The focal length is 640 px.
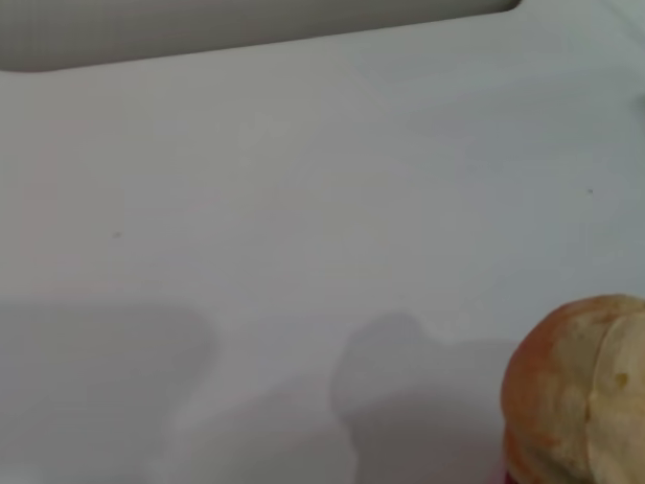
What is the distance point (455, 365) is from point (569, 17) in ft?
0.98

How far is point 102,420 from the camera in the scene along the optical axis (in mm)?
213

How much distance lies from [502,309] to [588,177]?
118 millimetres

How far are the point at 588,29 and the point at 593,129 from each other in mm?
101

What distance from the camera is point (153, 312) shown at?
23.8 centimetres

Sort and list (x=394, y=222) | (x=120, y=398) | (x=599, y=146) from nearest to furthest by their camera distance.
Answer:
(x=120, y=398) < (x=394, y=222) < (x=599, y=146)

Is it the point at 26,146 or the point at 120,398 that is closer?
the point at 120,398

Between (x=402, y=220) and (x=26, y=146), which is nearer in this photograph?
(x=26, y=146)

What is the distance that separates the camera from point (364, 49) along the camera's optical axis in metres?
0.36

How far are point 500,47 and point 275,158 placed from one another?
0.620 ft

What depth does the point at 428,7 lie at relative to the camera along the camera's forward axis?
0.42 m

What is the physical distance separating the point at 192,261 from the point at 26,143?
0.08 metres

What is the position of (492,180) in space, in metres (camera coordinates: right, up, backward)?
(0.089, 0.032, -0.337)

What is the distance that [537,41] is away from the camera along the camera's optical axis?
1.379ft

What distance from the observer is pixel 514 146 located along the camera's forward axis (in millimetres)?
356

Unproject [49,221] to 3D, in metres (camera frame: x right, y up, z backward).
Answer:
(-0.104, 0.008, -0.245)

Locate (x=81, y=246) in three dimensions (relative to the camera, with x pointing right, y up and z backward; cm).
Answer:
(-9.2, -0.2, -24.3)

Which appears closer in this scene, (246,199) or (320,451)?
(320,451)

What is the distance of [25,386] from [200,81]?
0.16 meters

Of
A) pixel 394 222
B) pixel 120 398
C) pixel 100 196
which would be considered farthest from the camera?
pixel 394 222

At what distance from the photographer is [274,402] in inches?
9.23

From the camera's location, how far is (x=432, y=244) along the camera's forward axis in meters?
0.30

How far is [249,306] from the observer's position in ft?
0.83
